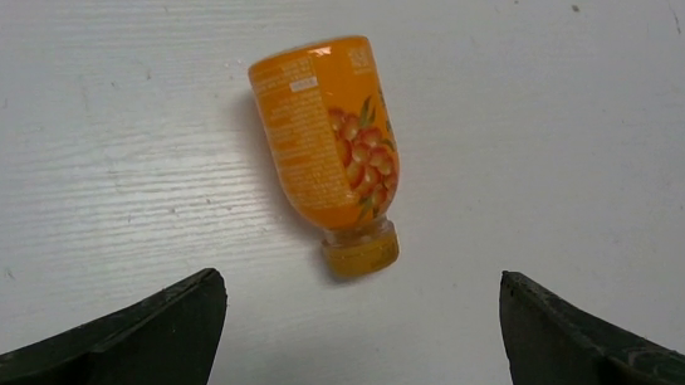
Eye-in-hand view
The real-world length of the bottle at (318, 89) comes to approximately 11.5 cm.
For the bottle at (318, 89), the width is 6.0 cm.
